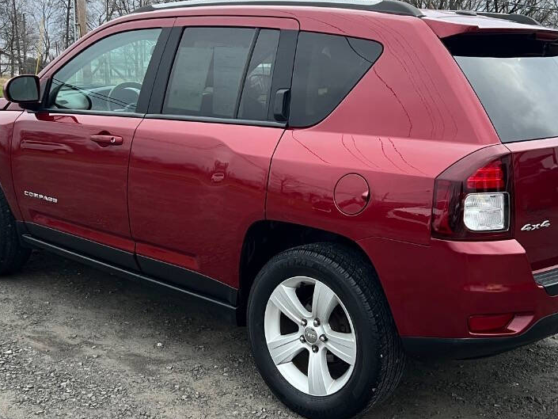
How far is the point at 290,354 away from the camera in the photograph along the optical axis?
3227 millimetres

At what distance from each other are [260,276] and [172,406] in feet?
2.39

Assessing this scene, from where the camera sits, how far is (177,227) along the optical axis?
3600mm

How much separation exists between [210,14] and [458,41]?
1.38 meters

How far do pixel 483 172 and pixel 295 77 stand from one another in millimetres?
1026

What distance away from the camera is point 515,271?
2652 mm

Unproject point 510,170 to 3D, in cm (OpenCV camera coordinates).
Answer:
(86, -14, 264)

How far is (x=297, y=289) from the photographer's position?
10.5ft

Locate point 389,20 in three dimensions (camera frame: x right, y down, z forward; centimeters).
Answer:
(47, -80, 303)

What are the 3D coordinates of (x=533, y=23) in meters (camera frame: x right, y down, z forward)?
(1.19, -0.87, 3.30)

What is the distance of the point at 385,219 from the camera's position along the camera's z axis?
2754 mm

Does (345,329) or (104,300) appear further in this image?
(104,300)

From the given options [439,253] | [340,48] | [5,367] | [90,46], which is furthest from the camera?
[90,46]

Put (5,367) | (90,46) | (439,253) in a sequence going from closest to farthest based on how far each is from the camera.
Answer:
(439,253) → (5,367) → (90,46)

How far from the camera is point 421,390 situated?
3499 millimetres

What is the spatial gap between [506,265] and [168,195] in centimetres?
173

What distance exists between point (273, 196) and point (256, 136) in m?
0.33

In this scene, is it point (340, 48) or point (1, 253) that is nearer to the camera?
point (340, 48)

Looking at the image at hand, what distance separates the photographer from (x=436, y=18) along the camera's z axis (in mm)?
3019

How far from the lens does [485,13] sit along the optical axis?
11.5ft

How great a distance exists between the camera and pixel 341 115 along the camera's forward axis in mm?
3013

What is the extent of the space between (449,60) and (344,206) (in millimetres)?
717

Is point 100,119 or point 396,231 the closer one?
point 396,231
